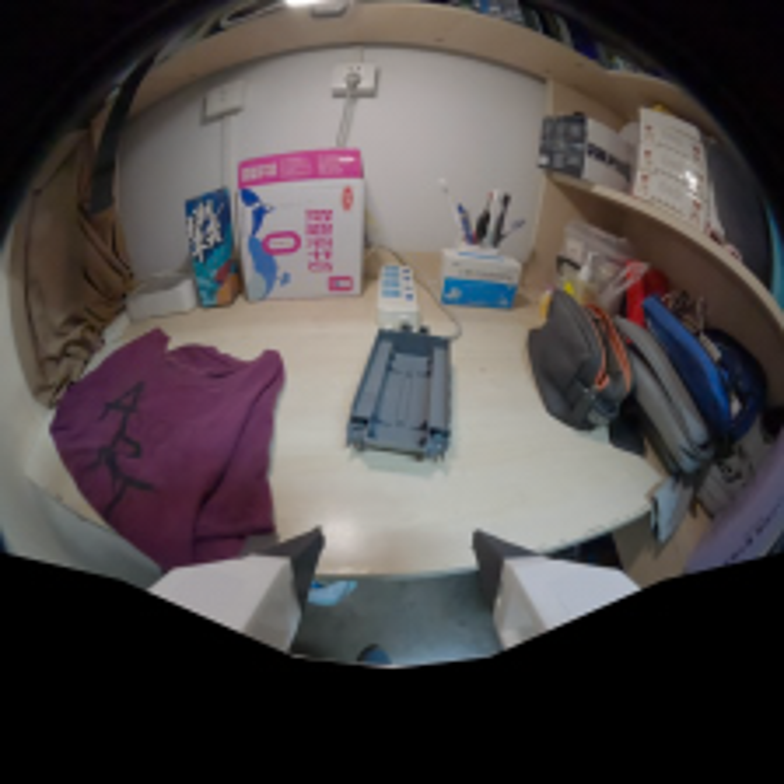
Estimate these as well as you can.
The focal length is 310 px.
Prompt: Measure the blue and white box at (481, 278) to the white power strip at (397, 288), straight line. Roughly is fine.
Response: roughly 15 cm

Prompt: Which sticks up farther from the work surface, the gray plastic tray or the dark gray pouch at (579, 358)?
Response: the dark gray pouch

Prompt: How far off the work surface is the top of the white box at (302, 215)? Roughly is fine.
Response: roughly 26 cm

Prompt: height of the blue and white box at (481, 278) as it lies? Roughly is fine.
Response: roughly 10 cm

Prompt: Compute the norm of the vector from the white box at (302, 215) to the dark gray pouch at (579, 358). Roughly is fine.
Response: roughly 46 cm

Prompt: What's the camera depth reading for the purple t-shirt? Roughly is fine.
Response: roughly 26 cm

